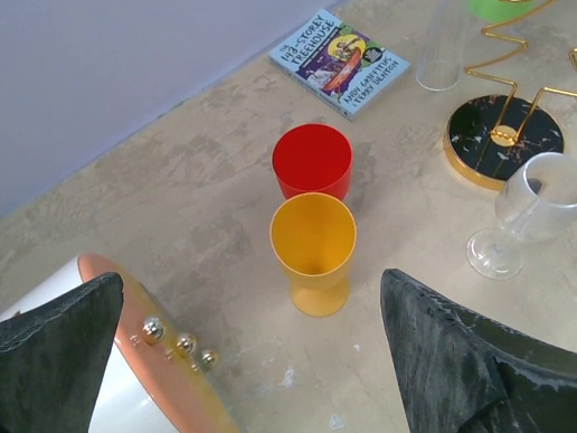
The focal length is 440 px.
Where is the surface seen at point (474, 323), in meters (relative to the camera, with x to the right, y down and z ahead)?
(0.041, 0.023, 0.097)

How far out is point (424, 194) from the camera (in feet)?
1.973

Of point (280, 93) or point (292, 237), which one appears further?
point (280, 93)

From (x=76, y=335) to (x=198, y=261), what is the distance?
481mm

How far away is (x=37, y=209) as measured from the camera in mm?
651

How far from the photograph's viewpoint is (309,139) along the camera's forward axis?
476 mm

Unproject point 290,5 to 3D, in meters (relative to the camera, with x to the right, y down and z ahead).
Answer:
(0.003, -0.369, 0.750)

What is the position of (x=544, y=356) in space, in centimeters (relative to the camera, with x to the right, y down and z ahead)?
(4.5, 2.4, 7.7)

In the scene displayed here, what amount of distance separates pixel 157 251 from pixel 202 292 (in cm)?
9.3

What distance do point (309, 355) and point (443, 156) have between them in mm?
336

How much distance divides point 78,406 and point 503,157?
606mm

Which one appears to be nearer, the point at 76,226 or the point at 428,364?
the point at 428,364

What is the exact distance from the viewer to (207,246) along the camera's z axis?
1.954ft

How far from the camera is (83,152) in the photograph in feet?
2.232

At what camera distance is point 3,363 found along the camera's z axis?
0.263 ft

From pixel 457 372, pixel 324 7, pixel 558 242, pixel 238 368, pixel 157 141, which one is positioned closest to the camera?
pixel 457 372

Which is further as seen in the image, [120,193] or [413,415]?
[120,193]

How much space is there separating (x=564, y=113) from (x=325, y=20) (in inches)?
15.75

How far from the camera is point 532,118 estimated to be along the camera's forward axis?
0.616 metres

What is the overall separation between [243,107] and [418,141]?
0.280 m

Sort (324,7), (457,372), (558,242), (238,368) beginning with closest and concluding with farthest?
(457,372)
(238,368)
(558,242)
(324,7)

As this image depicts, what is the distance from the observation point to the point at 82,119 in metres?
0.640

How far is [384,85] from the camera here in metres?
0.670
